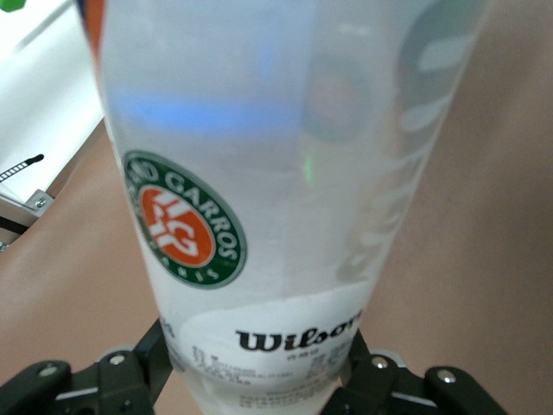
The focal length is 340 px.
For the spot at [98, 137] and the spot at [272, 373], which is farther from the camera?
the spot at [98, 137]
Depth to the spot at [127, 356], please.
115 mm
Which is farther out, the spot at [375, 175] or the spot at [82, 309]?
the spot at [82, 309]
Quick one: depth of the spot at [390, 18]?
62 mm
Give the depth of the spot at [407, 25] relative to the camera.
76 mm
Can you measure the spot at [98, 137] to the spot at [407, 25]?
408 mm
